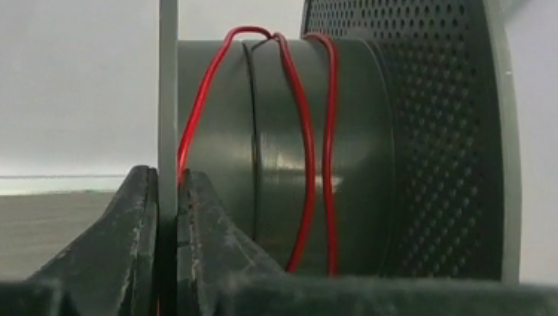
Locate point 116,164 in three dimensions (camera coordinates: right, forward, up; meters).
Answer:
(-0.224, 0.864, -0.009)

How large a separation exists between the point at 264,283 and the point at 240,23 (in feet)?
2.40

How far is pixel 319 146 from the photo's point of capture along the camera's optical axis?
17.5 centimetres

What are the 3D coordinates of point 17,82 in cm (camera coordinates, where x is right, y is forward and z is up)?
(-28.6, 66.3, 8.1)

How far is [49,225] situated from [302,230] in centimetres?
66.2

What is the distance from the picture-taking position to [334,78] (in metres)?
0.18

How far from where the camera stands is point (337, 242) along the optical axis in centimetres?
17.6

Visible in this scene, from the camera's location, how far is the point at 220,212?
0.382ft

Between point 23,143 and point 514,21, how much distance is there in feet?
2.23

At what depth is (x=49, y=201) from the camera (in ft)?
2.58

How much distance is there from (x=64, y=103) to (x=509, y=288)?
0.74m

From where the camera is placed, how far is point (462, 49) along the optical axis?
141mm

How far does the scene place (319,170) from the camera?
17.4 centimetres

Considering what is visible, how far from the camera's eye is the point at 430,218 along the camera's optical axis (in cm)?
15.4

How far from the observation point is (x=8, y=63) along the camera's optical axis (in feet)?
2.09

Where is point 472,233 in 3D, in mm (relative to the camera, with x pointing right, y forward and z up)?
(37, 136, -15)
